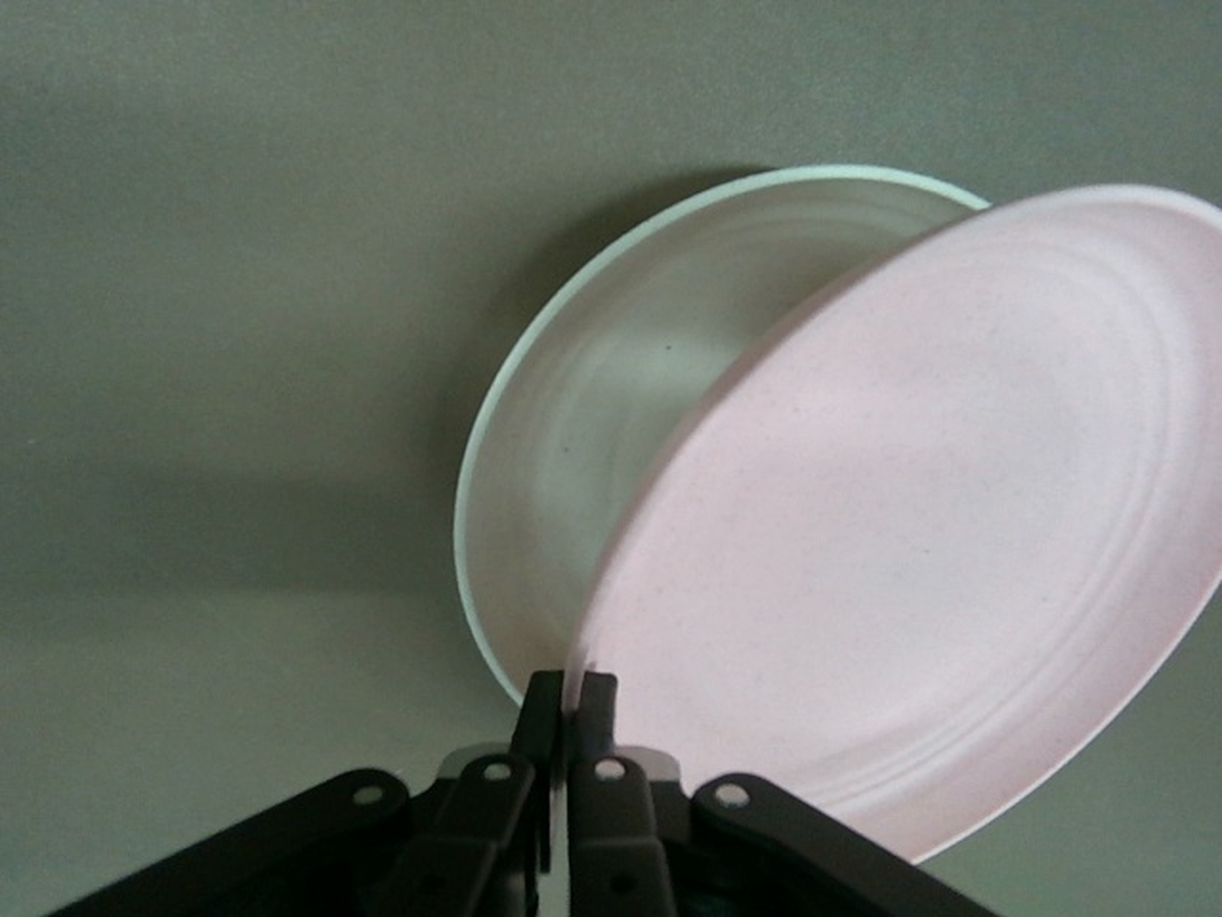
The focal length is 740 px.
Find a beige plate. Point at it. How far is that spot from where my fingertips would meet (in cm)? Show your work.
Where the fingertips would meet: pixel (570, 746), depth ≈ 16.4 cm
Beige plate: pixel (611, 421), depth ≈ 21.4 cm
Forward = object depth - fingertip depth = 21.4 - 16.4 = 5.0 cm
Right of the fingertips ≈ 0.9 cm
Down from the fingertips ≈ -7.5 cm
Straight-line distance = √(forward² + right² + down²) = √(5.0² + 0.9² + (-7.5)²) = 9.1 cm
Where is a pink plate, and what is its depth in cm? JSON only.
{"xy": [934, 518], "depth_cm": 17.6}
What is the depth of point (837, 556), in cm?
17.4
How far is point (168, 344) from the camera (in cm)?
18.9
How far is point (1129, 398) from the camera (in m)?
0.168
